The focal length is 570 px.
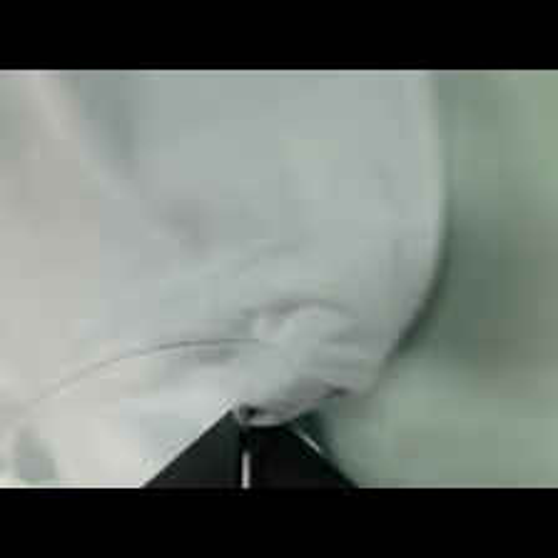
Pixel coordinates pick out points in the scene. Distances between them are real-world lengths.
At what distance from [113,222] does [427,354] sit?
4.36 inches

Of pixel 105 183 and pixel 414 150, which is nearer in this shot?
pixel 414 150

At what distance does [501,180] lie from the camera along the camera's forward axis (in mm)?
123

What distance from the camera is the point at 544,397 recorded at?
14.3cm

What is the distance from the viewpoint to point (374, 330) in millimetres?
160

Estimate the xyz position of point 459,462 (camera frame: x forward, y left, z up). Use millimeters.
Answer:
(166, -63, -44)

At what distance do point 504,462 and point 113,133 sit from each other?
15.0cm

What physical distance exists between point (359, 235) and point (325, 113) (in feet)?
0.11

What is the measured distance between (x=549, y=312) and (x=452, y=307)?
0.072 ft

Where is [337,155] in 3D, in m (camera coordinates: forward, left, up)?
(0.144, -0.024, 0.039)

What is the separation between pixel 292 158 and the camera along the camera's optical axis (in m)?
0.15

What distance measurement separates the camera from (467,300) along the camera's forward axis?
142 millimetres

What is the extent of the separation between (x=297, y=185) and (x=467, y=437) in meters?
0.09

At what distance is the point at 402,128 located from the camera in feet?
0.43

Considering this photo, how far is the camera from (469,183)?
5.09 inches

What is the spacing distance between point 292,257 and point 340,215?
20 millimetres

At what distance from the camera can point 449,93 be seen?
123mm

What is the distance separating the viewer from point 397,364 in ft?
0.53

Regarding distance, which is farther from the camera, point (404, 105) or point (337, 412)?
point (337, 412)

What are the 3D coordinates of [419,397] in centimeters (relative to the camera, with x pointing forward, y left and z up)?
(16.4, -5.1, -2.5)
